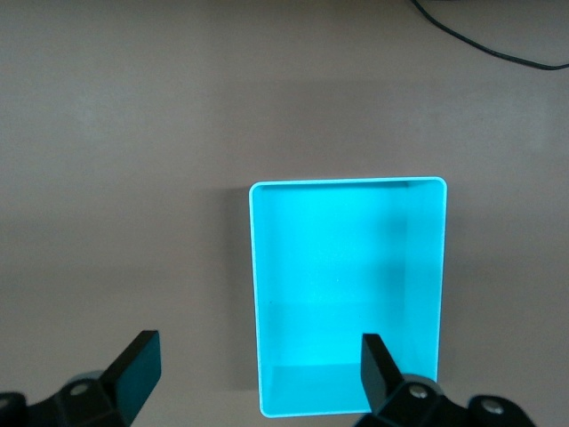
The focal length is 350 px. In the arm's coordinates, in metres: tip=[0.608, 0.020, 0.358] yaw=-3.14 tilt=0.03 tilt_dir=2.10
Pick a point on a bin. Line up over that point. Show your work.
Bin: at (346, 285)
Going straight down, the gripper lands at: (273, 221)
Gap right in the image ≈ 0.111 m
Gap up in the image ≈ -0.102 m
Image right, in the arm's axes = (cos(yaw), sin(yaw)) = (cos(-3.14), sin(-3.14)) = (-1.000, -0.002)
Image up, in the arm's axes = (-sin(yaw), cos(yaw)) = (0.002, -1.000)
Move = gap right × image right + gap up × image up = 0.111 × (-1.000, -0.002) + (-0.102) × (0.002, -1.000) = (-0.111, 0.102) m
Target = tip + move = (0.608, 0.020) + (-0.111, 0.102) = (0.497, 0.122) m
Distance to move = √((-0.111)² + 0.102²) = 0.151 m
Already lined up (within 0.02 m)? 0.151 ≥ 0.02, so no
